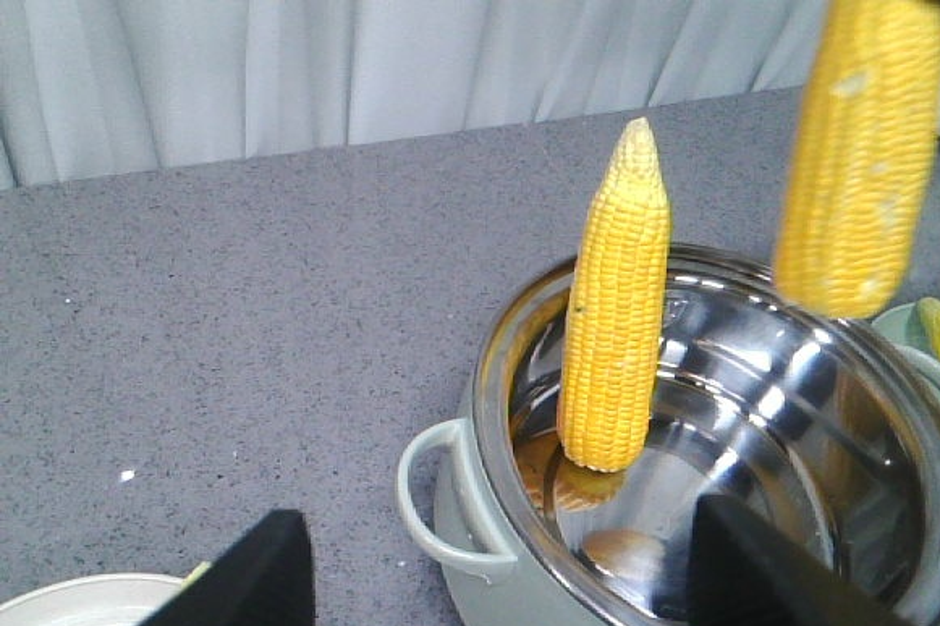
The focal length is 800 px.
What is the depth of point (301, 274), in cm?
55.4
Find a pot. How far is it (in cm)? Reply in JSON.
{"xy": [788, 411], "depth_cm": 45.4}
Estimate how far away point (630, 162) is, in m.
0.35
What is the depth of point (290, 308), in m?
0.53
